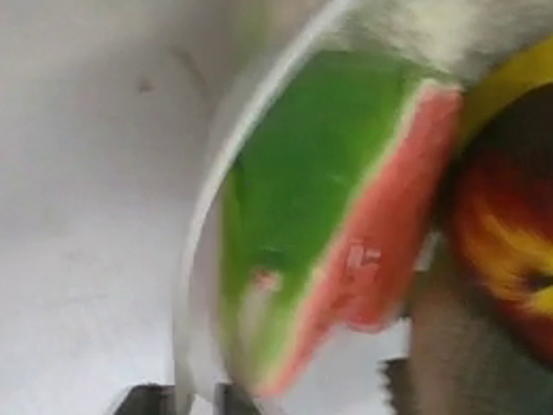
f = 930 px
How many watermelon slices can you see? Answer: I can see one watermelon slice.
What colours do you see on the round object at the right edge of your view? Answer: It is red and yellow, with some very dark areas.
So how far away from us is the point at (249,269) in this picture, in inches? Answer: approximately 6.2 inches
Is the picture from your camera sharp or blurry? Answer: Blurry, with motion blur.
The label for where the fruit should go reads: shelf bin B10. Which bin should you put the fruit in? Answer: Bin B10.
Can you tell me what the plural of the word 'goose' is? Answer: The plural of 'goose' is 'geese'.
